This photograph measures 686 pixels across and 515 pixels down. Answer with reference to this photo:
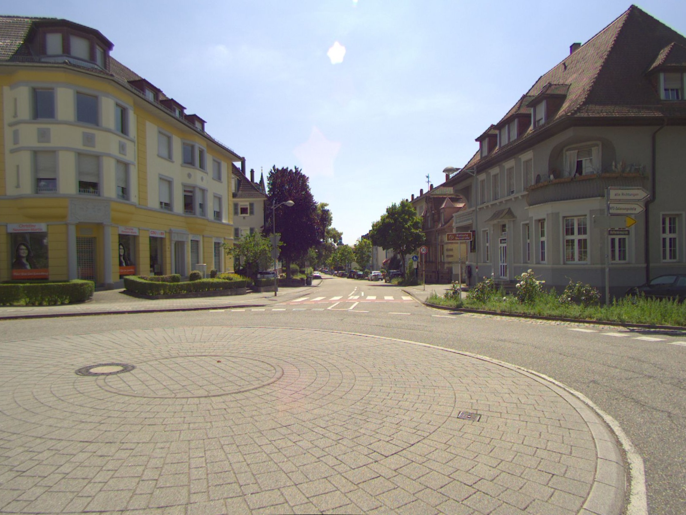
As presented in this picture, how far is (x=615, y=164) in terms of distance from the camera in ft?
66.6

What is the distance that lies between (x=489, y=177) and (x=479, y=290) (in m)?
14.8

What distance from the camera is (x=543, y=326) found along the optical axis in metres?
11.5

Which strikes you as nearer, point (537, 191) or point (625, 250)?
point (625, 250)

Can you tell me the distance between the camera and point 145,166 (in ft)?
85.6

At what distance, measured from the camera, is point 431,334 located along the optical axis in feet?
33.0

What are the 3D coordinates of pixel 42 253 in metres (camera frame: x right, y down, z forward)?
(-15.61, -0.18, 21.09)

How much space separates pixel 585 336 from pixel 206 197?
3050cm

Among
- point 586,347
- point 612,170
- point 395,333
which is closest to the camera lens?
point 586,347

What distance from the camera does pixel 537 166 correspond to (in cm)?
2334

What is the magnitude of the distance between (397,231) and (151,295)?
31.2 m

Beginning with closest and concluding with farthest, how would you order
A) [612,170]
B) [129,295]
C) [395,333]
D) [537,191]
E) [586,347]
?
[586,347] → [395,333] → [129,295] → [612,170] → [537,191]

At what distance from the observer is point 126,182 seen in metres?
23.3

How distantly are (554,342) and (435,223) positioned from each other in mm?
36902

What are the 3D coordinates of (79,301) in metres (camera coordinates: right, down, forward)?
(-10.31, 1.65, 15.99)

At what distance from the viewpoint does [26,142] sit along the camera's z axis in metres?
20.0

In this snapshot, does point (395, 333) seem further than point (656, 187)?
No

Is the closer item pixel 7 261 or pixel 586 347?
pixel 586 347

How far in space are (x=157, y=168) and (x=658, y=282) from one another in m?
27.6

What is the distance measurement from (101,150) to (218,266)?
16885 mm

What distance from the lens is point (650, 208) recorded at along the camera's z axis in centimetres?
2089

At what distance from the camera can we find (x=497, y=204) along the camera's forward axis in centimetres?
2791

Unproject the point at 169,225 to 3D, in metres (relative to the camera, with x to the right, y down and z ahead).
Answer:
(-11.98, -2.10, 28.41)
